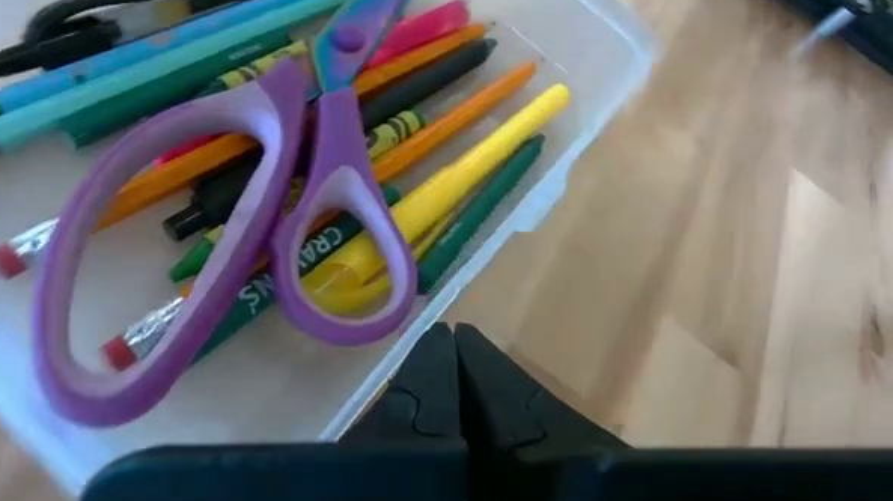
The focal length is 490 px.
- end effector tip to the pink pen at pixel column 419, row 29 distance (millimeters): 124
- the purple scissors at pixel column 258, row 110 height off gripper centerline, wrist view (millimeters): up: 50
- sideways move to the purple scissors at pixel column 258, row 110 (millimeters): left: 50
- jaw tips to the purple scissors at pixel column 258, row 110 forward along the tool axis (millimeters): 32
